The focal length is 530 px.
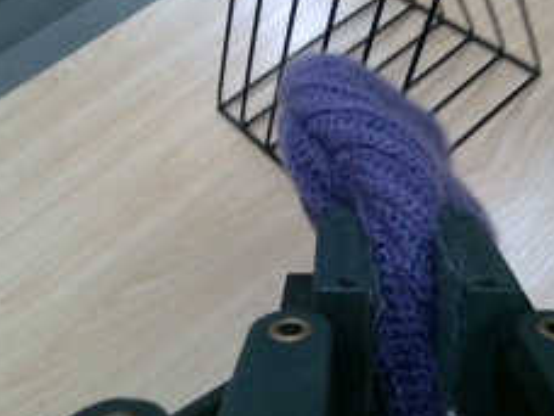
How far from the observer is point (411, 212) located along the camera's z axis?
0.096 m

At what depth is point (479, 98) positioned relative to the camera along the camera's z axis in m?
0.377

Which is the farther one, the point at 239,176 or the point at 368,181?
the point at 239,176

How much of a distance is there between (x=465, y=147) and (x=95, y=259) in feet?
0.864

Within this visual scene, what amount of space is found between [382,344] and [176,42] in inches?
17.15

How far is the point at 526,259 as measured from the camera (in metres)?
0.305

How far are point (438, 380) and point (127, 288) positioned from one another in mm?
294

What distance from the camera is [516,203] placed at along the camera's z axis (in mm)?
326

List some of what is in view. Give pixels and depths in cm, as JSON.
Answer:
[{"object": "knit", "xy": [360, 144], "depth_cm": 11.2}]

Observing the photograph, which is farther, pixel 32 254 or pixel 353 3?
pixel 353 3

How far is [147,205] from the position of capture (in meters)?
0.385

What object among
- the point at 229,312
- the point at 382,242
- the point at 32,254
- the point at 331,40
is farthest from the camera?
the point at 331,40

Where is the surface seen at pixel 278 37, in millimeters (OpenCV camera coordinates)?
(2, -145, 455)

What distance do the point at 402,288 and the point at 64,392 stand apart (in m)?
0.291

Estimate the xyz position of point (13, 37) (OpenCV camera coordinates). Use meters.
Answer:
(-0.709, -0.462, 1.530)

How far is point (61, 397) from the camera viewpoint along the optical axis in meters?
0.322

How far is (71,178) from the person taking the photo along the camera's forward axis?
41.2 centimetres

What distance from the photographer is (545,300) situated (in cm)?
28.9
